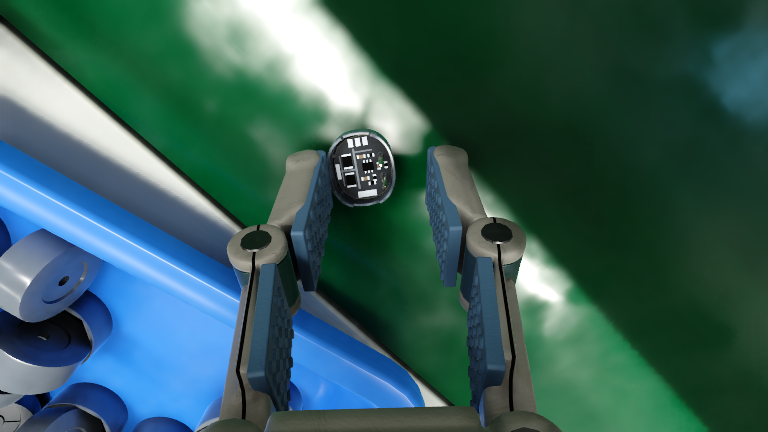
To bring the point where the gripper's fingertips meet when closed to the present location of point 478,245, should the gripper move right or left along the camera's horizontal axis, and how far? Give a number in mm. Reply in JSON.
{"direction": "right", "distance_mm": 25}

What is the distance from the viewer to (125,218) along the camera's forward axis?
132 millimetres

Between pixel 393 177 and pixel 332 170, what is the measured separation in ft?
0.081

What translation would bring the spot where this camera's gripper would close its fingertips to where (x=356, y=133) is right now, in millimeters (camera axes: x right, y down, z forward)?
(-8, -26, 14)

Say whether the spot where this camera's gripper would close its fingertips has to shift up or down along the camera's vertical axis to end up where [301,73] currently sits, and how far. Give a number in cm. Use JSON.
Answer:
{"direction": "up", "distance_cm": 4.9}

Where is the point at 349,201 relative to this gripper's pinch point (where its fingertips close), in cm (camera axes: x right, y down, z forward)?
(-1.2, 0.0, 2.2)

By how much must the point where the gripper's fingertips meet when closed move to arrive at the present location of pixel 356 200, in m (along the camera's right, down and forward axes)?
(-0.009, -0.001, 0.026)

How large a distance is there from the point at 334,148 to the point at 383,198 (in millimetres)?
27

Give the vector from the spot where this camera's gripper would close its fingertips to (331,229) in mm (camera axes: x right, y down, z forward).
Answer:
(-21, 11, 37)

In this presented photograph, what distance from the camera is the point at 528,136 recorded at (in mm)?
162

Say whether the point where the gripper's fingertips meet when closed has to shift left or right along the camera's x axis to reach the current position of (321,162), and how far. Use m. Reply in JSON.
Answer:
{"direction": "left", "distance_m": 0.019}

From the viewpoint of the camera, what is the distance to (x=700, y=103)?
0.159 metres

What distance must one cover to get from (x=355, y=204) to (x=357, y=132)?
0.092 ft

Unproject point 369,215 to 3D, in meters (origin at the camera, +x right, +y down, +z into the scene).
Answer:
(-0.006, 0.000, 0.172)

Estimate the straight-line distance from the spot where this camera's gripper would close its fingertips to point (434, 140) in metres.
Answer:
0.042

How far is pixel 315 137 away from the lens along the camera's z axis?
16.1 centimetres

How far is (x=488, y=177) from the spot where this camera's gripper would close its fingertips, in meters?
0.056

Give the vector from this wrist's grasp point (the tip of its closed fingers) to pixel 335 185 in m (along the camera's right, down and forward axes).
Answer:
(-0.017, -0.007, 0.022)

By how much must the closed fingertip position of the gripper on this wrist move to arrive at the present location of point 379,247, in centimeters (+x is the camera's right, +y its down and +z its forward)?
(0.0, 1.9, 4.0)

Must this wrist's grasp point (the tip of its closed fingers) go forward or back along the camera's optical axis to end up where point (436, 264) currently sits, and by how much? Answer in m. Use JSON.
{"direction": "forward", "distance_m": 0.043}
